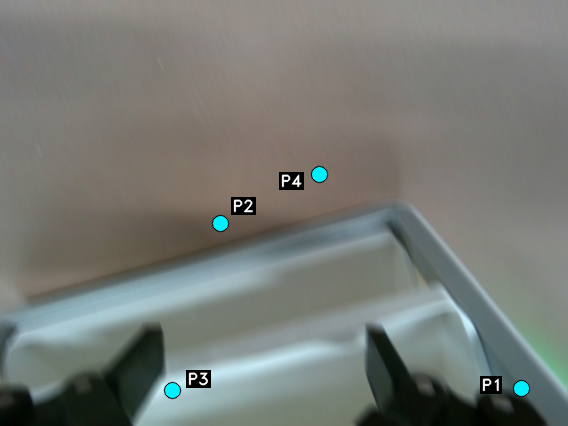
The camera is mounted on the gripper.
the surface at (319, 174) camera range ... 20.2 cm
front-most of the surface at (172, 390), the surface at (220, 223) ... the surface at (172, 390)
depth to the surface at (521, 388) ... 12.7 cm
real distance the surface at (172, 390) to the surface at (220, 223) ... 9.6 cm
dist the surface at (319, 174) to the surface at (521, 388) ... 13.5 cm
